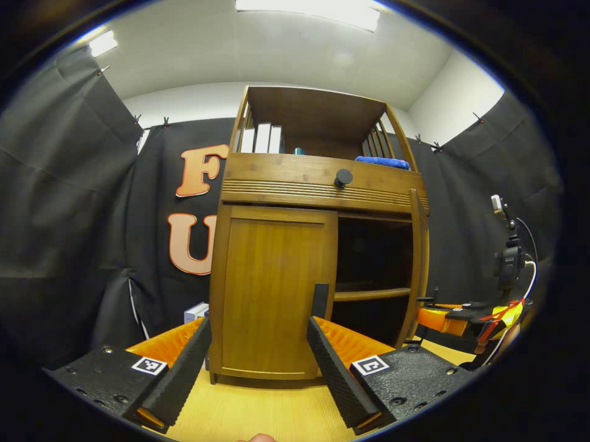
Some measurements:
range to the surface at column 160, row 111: 1127 millimetres
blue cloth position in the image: column 383, row 162
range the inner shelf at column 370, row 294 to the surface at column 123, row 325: 1019 millimetres
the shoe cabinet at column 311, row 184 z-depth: 452 millimetres
